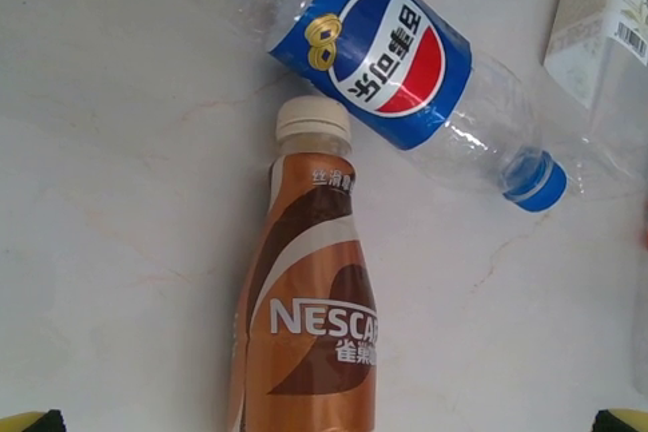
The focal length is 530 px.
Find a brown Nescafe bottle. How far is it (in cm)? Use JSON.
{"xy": [302, 399], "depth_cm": 17.3}
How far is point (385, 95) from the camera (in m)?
0.216
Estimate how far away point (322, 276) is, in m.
0.188
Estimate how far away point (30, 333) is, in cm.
18.6
